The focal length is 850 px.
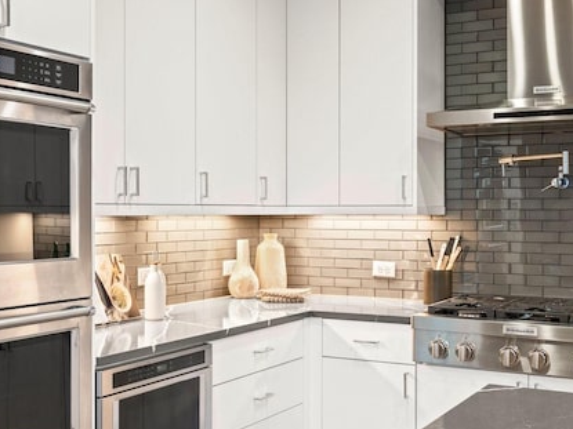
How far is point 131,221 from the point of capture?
381 cm

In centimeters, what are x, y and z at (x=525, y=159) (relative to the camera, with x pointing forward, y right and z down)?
(414, 116, -27)

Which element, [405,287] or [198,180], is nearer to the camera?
[198,180]

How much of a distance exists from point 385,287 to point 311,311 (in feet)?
2.15

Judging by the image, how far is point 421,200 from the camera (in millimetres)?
4129

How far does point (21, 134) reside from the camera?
2.34m

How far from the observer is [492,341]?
362 centimetres

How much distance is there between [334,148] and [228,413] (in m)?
1.51

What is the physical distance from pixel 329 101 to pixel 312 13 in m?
0.47

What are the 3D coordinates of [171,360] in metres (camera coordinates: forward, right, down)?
(3.09, -0.42, 0.53)

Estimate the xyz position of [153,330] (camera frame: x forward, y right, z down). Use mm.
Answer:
(3333, -519, 454)

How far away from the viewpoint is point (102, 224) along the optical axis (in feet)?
11.9

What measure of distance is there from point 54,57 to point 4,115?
0.86ft

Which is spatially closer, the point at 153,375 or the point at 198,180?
the point at 153,375

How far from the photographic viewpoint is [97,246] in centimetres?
359

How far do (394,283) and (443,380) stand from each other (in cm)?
83

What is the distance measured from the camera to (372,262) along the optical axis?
14.9 ft

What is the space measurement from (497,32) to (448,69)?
1.02 feet

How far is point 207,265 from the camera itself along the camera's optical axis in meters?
4.35

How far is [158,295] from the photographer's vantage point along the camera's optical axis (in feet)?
11.9

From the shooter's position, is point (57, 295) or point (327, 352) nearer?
point (57, 295)

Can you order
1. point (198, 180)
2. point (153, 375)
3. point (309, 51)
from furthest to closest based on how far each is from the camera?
point (309, 51)
point (198, 180)
point (153, 375)

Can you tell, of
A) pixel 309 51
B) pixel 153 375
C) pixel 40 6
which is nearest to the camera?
pixel 40 6
